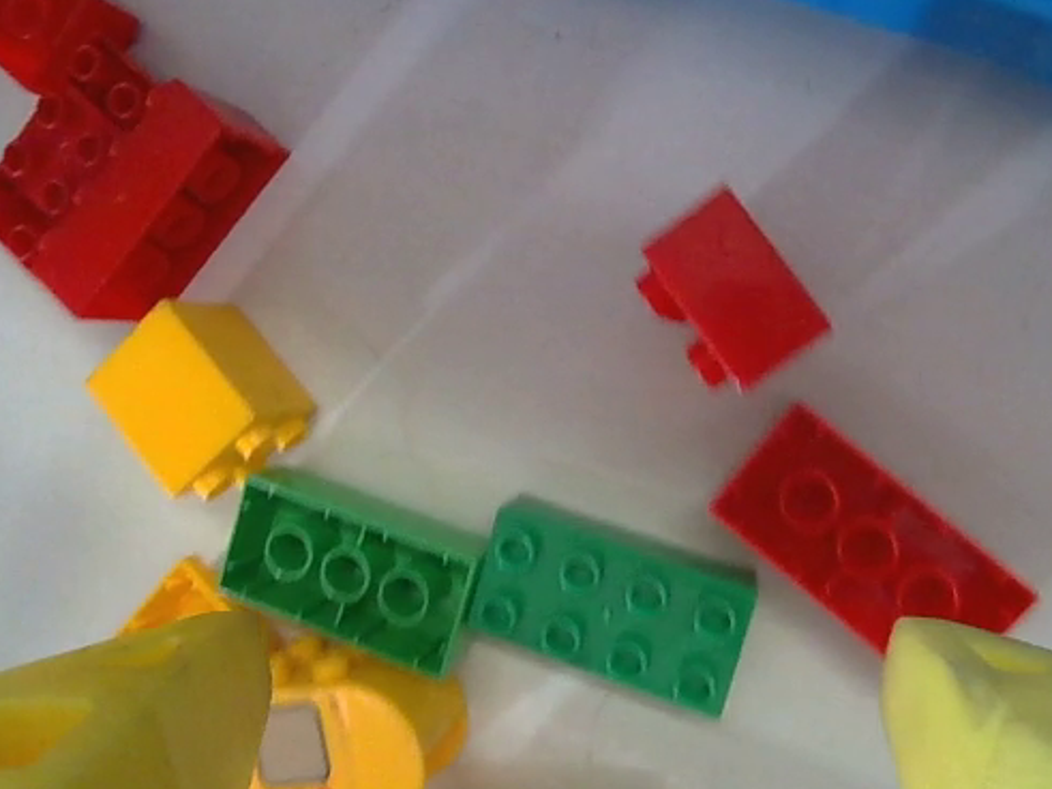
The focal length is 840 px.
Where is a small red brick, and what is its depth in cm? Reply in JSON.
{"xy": [731, 286], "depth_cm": 14.6}
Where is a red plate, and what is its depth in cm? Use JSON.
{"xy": [873, 528], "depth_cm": 18.3}
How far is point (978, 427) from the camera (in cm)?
19.7
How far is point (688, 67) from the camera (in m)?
0.210
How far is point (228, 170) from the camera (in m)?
0.219
